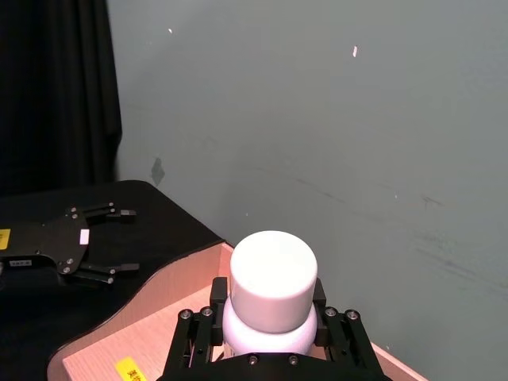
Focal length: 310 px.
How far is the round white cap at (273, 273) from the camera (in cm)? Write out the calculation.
Physical size ≈ 4.1 cm
Endpoints: (273, 231), (273, 332)
Size in the image = 332 - 231 = 101 px
Depth = focal length * physical size / size in the image = 310 * 4.1 / 101 = 12.6 cm
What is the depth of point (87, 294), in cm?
44.2
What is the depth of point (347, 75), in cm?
38.2
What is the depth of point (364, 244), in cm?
41.2
